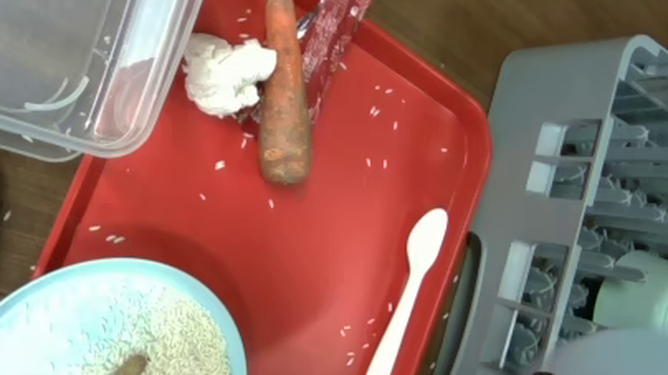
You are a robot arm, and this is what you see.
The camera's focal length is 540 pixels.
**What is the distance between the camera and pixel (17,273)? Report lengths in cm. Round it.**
Around 28 centimetres.

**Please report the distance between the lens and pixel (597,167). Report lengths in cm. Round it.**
Around 40 centimetres.

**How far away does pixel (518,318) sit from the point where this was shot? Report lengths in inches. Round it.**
Around 17 inches.

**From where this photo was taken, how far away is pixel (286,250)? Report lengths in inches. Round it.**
Around 15 inches.

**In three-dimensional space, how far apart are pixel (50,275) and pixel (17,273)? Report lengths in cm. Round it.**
Around 3 centimetres.

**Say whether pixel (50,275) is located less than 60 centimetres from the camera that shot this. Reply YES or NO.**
YES.

